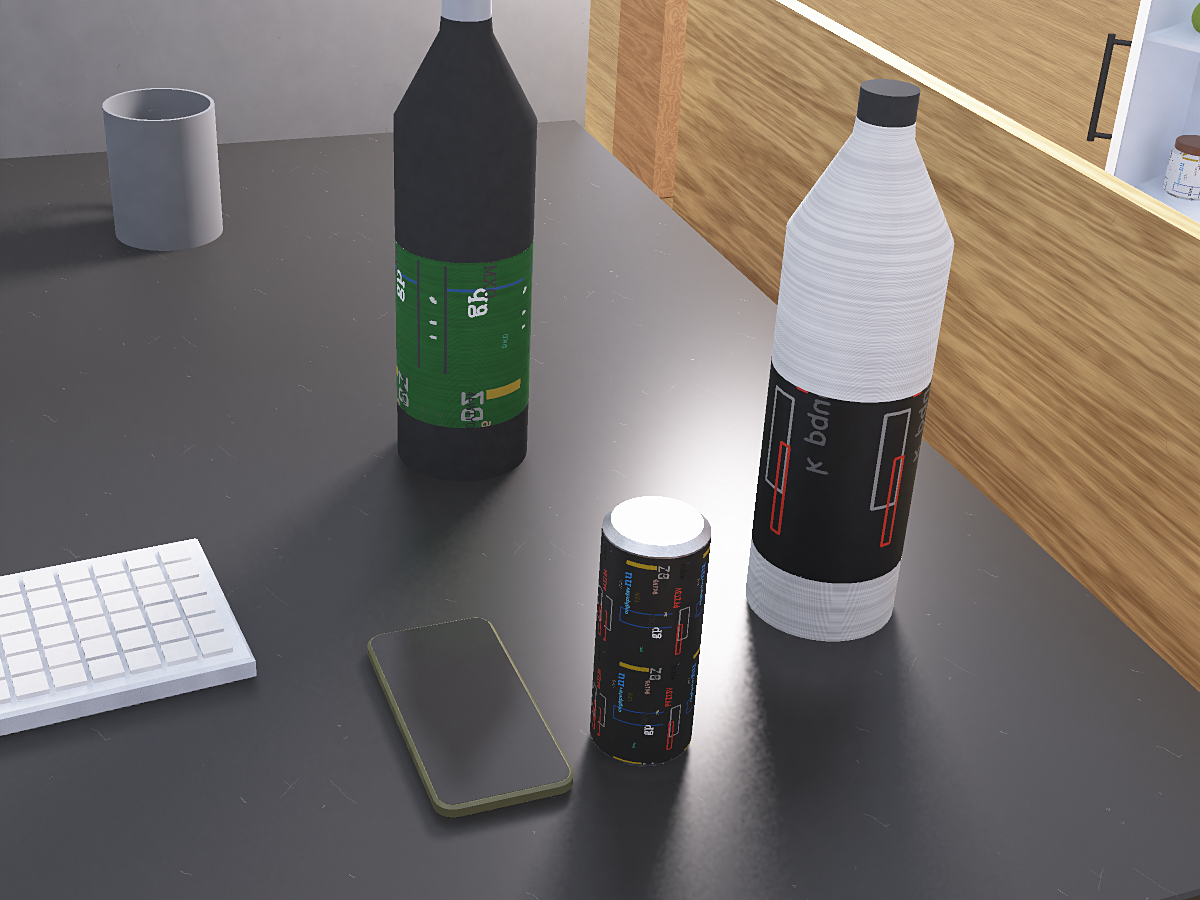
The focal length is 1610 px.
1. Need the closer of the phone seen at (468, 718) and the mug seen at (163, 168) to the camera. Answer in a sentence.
Measured from the camera, the closer of the phone seen at (468, 718) and the mug seen at (163, 168) is the phone.
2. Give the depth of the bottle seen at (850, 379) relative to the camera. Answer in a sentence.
The bottle seen at (850, 379) has a depth from the camera of 843 millimetres.
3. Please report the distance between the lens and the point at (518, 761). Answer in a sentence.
In this image, the depth of the point at (518, 761) is roughly 808 millimetres.
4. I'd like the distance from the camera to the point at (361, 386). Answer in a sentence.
The distance from the camera to the point at (361, 386) is 1172 millimetres.
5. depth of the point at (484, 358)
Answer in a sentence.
The point at (484, 358) lies at roughly 1021 millimetres from the camera.
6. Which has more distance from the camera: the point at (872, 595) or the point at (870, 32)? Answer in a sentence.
Of the point at (870, 32) and the point at (872, 595), the one with the larger depth is the point at (870, 32).
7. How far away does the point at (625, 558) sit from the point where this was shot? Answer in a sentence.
Relative to the camera, the point at (625, 558) sits at a depth of 761 millimetres.
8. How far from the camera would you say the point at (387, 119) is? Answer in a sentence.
The photo places the point at (387, 119) at a depth of 1666 millimetres.
